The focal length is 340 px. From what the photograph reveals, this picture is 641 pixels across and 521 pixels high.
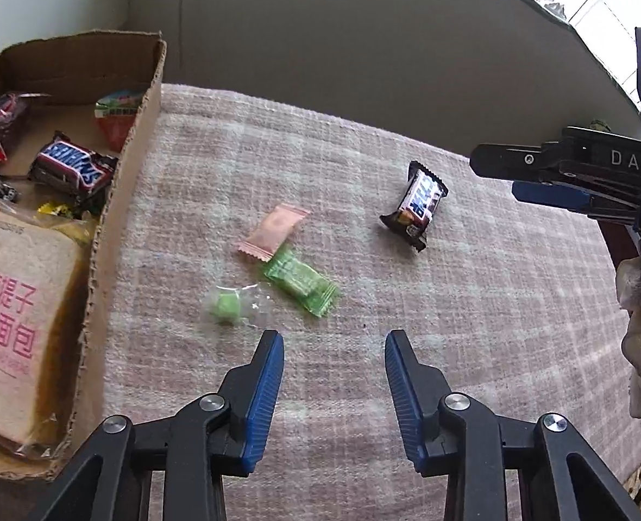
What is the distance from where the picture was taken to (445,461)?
64 millimetres

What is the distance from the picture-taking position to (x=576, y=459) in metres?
0.049

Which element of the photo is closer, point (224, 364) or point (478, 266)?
point (224, 364)

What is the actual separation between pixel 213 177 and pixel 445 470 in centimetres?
20.7

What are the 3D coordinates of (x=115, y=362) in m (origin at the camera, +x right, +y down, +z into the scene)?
(-0.108, 0.053, 0.146)

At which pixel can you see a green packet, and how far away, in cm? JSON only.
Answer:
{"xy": [300, 280], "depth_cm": 19.8}

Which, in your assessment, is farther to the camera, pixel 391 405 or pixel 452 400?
pixel 391 405

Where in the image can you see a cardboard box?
[125,196]

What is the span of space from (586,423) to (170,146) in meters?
0.444

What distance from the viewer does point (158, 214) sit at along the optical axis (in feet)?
0.622

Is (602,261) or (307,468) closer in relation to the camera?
(307,468)

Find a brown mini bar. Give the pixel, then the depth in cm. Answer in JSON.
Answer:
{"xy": [415, 207], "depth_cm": 23.5}

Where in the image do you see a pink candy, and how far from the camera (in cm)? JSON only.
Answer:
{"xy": [275, 231], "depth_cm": 20.2}

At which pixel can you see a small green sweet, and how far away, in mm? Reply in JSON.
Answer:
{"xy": [226, 305], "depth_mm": 170}

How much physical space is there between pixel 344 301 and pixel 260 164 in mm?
114

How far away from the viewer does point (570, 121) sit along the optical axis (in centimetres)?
67.6

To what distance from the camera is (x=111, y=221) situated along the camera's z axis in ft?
0.420

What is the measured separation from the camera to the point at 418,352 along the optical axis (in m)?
0.207

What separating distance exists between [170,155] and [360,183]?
0.476 ft

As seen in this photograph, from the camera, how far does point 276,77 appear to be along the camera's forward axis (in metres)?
0.603

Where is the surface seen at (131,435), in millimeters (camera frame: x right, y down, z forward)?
(-48, 44, 66)

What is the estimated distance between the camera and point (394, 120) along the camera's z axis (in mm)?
724
